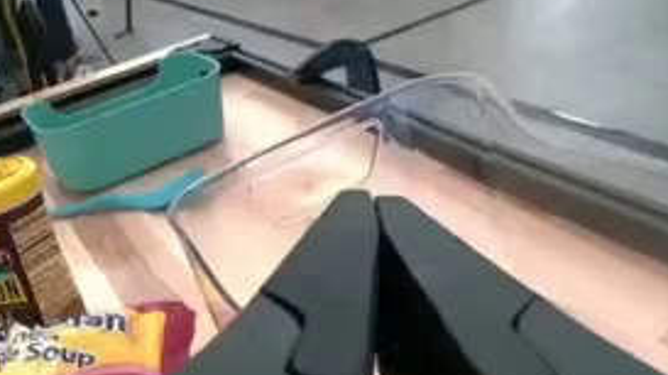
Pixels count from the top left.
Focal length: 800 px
larger camera distance the spot at [431, 302] or the spot at [634, 77]	the spot at [634, 77]
larger camera distance the spot at [620, 224] or the spot at [329, 337]	the spot at [620, 224]
larger camera distance the spot at [571, 207] or the spot at [441, 280]	the spot at [571, 207]
direct distance the spot at [441, 280]–the spot at [634, 77]	112.1 inches
the spot at [444, 300] depth value	2.9 inches
